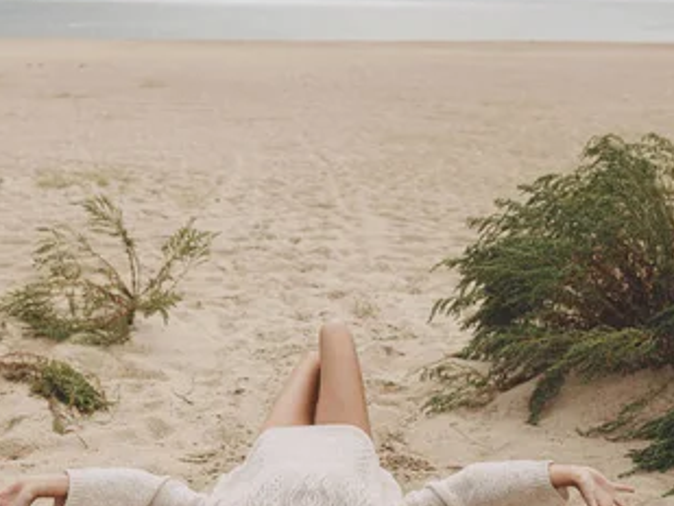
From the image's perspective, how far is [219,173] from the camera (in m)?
9.75

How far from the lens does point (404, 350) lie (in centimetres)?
493

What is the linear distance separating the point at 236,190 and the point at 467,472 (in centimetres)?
644

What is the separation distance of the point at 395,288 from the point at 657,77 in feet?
55.8

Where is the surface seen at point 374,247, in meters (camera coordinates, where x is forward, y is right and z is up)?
(6.93, 0.29, 0.04)

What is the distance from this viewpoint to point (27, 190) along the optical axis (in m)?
8.36

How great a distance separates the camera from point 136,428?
3806 millimetres

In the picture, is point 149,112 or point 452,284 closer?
point 452,284

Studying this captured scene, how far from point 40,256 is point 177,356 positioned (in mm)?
1963

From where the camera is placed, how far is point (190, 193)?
868 centimetres

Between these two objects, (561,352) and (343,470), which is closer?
(343,470)

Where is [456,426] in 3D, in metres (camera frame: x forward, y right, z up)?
(3.97, 0.53, -0.77)

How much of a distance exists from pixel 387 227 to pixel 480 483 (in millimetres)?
4973

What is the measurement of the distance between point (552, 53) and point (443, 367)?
28.0 meters

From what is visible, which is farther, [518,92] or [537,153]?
[518,92]

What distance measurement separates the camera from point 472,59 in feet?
88.9

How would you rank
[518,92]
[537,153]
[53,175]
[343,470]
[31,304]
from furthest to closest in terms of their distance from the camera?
1. [518,92]
2. [537,153]
3. [53,175]
4. [31,304]
5. [343,470]

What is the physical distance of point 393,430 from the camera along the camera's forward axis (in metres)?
3.99

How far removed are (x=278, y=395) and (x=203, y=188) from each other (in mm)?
5184

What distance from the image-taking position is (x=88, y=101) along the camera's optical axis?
15.8 meters

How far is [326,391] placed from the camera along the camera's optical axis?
3.58 m

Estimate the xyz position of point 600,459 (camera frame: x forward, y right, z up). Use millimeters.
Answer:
(3544, 1036, -809)

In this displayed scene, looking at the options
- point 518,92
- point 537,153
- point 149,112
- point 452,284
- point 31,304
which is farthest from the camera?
point 518,92
